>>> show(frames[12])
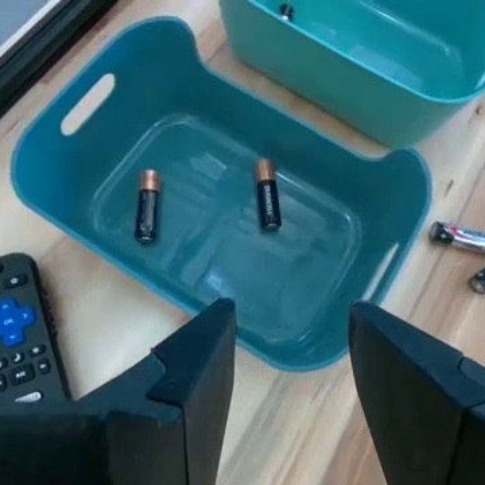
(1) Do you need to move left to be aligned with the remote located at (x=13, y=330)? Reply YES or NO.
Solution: YES
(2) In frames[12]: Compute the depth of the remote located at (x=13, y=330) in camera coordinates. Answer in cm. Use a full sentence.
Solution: Looking through the camera, the remote located at (x=13, y=330) is about 25.2 cm away.
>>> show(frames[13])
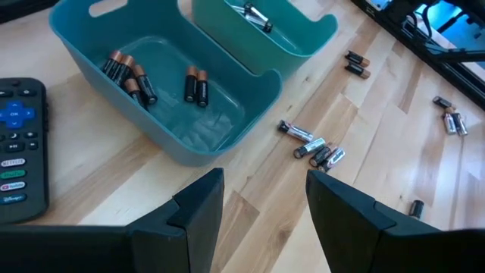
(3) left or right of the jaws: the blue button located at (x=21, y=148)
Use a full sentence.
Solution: The blue button located at (x=21, y=148) lies to the gripper's left.
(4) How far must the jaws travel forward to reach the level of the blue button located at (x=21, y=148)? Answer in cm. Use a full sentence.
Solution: Ignoring sideways offset, the blue button located at (x=21, y=148) is ahead of the fingertips along the gripper's pointing direction by 9.6 cm.
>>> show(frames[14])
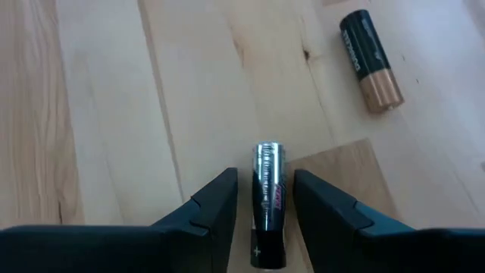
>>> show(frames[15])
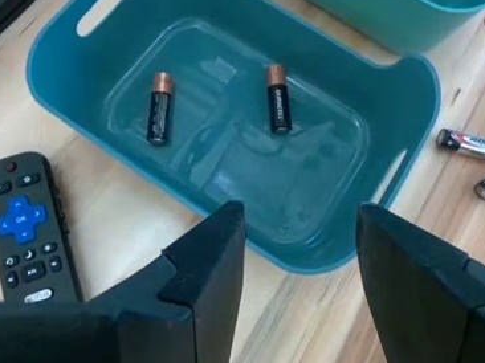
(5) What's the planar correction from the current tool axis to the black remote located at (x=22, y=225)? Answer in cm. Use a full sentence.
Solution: To face the black remote located at (x=22, y=225) head-on, the hand should translate 15.4 cm left and 7.2 cm down.
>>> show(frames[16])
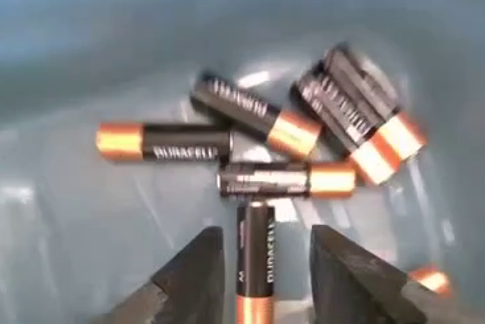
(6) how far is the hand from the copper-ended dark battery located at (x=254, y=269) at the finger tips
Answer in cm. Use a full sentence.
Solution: The distance separating the copper-ended dark battery located at (x=254, y=269) from the fingertips is 4.1 cm.
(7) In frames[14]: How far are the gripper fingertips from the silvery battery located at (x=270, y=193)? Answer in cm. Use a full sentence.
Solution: Measured at the fingertips, my distance to the silvery battery located at (x=270, y=193) is 3.2 cm.
